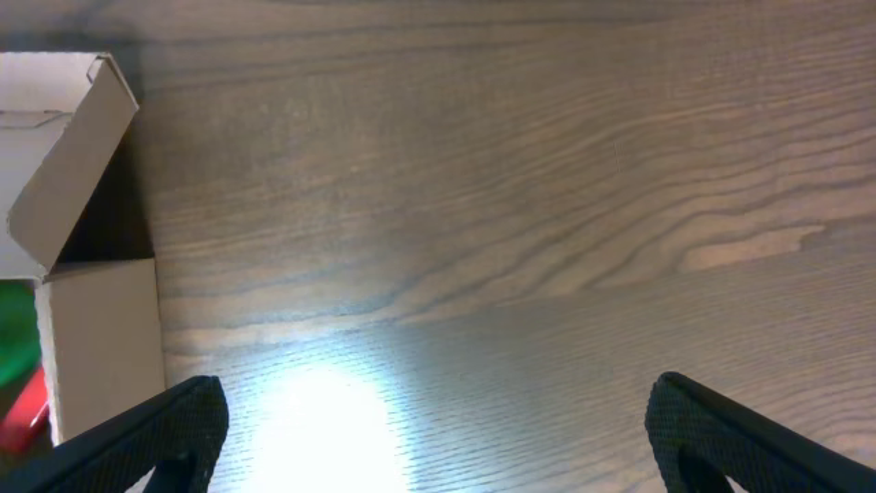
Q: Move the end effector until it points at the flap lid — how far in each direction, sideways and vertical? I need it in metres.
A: left: 0.200, up: 0.017
